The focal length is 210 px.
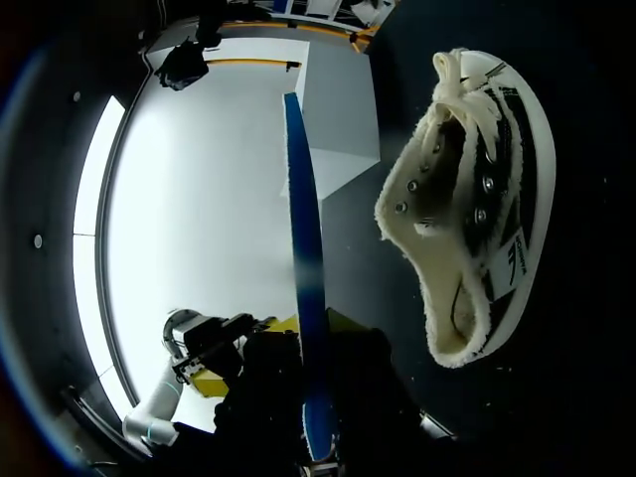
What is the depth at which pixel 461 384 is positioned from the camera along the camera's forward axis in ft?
0.431

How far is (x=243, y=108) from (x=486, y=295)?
1.895m

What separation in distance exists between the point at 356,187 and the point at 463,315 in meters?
0.339

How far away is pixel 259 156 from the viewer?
4.928ft

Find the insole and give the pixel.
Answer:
[303, 288]

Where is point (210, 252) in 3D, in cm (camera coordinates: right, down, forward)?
(-80.2, 13.3, 141.5)

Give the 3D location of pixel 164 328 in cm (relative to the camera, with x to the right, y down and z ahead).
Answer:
(-25.3, 15.4, 25.1)

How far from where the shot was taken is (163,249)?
1306mm

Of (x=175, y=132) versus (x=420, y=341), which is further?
(x=175, y=132)

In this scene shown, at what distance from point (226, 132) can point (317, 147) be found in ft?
4.963

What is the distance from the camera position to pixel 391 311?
11.12 inches

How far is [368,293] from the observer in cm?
35.8

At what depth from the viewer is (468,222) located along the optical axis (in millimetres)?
75

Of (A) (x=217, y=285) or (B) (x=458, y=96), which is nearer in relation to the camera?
(B) (x=458, y=96)

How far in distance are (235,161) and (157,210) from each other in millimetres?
746

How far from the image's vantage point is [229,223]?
1.454 metres

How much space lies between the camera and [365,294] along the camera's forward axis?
1.216 feet

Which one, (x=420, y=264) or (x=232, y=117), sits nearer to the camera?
(x=420, y=264)
